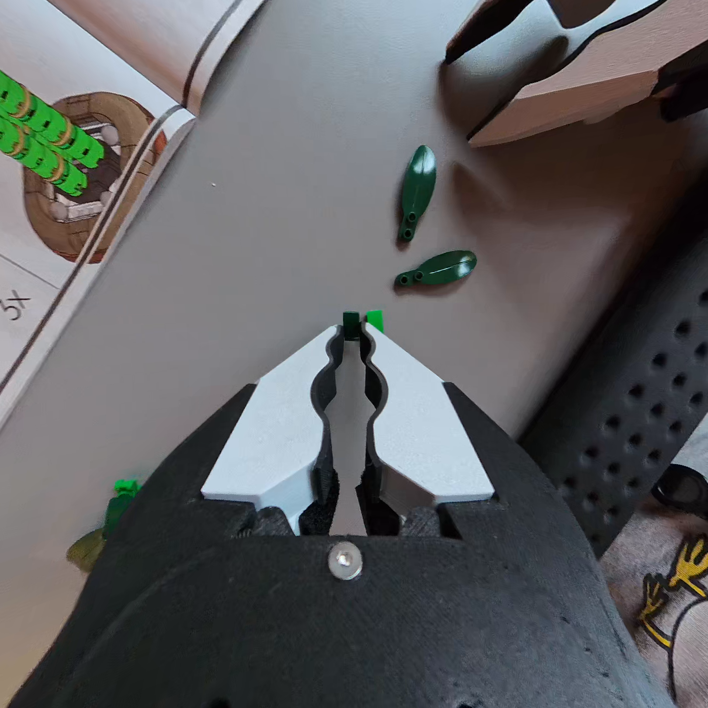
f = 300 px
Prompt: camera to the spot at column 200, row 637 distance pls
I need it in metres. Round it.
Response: Around 0.04 metres.

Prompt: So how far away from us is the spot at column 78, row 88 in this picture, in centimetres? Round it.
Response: Around 12 centimetres.

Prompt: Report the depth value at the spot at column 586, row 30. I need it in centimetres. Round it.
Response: Around 15 centimetres.

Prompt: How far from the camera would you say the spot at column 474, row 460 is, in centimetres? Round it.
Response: Around 7 centimetres.

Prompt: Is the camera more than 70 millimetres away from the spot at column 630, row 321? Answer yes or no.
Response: Yes.

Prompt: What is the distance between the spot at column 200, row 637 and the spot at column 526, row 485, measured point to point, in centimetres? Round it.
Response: Around 7 centimetres.

